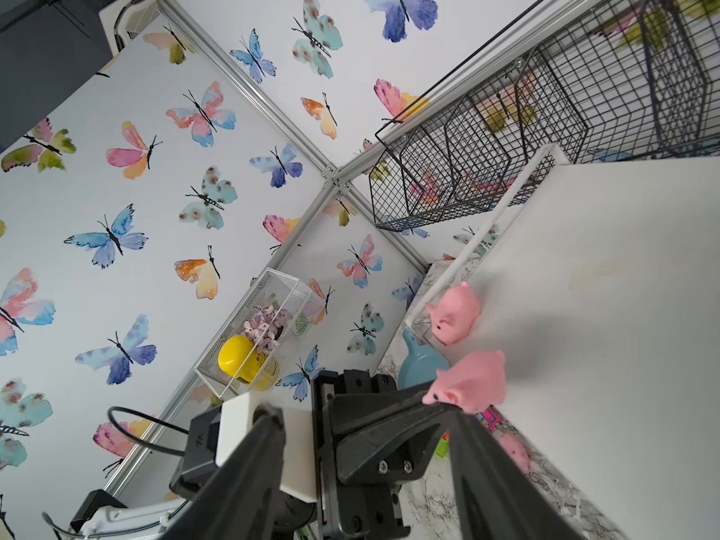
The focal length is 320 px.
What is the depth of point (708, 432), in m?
0.128
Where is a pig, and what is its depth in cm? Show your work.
Pixel: (454, 315)
Opposite edges: (432, 327), (477, 302)
Size in the image = sqrt((477 - 432)^2 + (327 - 302)^2) = 51 px
Real size: about 4.1 cm
Depth = focal length * real size / size in the image = 320 * 4.1 / 51 = 25.7 cm
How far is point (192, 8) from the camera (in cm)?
71.2
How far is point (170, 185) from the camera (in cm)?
75.0
